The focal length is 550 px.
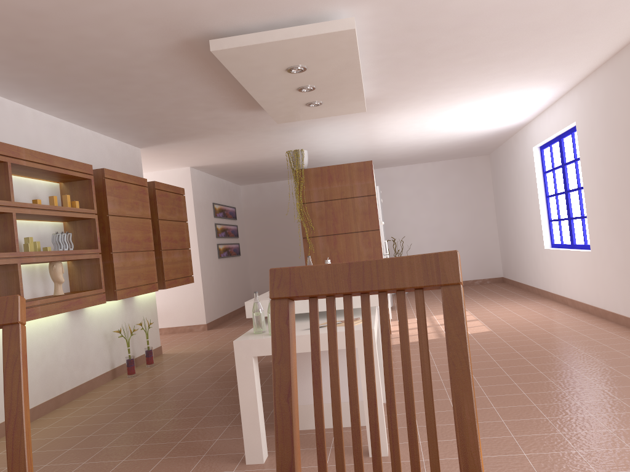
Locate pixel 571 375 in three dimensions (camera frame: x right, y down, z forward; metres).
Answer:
(1.79, 0.97, 3.80)

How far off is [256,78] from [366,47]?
2.74ft

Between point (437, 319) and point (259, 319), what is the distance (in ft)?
14.4

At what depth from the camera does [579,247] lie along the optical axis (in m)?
6.56

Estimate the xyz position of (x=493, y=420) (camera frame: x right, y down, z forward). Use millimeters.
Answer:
(1014, 1046, 3096)

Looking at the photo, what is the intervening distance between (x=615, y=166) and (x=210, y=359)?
14.7 ft

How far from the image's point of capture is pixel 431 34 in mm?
3864

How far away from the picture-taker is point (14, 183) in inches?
163

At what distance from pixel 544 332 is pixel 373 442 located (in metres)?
5.01

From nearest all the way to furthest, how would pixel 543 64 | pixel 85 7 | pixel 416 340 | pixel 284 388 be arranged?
pixel 284 388 → pixel 85 7 → pixel 543 64 → pixel 416 340

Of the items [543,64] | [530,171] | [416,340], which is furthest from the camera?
[530,171]

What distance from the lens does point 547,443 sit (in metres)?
2.69

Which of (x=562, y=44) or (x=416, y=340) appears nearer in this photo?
(x=562, y=44)

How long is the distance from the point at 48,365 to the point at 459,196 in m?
8.26

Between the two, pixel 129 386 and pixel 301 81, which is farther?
pixel 129 386

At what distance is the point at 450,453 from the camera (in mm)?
2692

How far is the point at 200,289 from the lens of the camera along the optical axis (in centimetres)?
826

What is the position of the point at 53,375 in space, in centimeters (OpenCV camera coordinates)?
(-214, 114, 447)

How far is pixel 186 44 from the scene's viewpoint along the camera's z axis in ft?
11.7

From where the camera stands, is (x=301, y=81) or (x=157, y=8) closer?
(x=157, y=8)

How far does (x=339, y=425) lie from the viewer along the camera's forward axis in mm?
910

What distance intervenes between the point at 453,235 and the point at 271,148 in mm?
4783

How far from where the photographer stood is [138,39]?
11.2 ft
